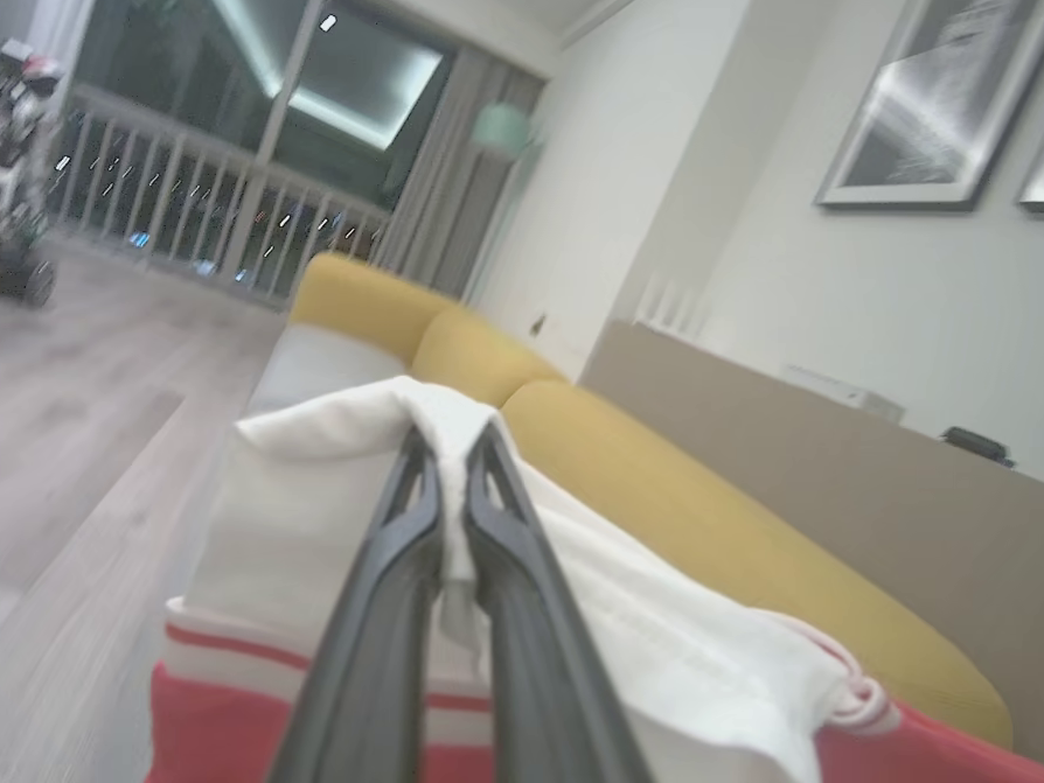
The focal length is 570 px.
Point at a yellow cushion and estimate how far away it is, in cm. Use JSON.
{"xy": [665, 498], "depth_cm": 89.0}
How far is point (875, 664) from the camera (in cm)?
54.8
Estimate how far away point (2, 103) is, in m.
2.089
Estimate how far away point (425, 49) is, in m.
3.573
